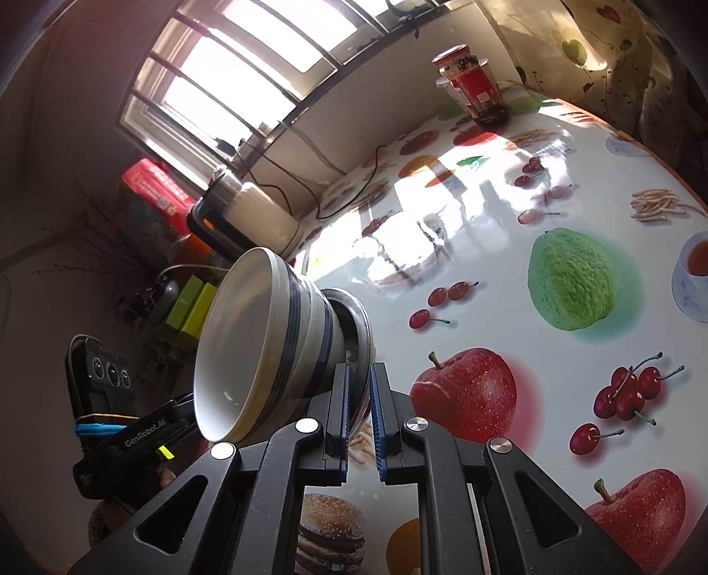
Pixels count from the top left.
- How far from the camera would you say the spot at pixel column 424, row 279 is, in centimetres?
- 25.6cm, roughly.
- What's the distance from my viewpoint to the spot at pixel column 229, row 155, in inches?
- About 25.9in from the camera.
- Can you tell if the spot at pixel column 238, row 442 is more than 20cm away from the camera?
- no
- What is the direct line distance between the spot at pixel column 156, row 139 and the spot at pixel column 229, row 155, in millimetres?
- About 343mm.
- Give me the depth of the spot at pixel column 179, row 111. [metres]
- Depth: 0.574m.
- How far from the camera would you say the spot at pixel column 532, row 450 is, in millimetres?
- 112mm, roughly.
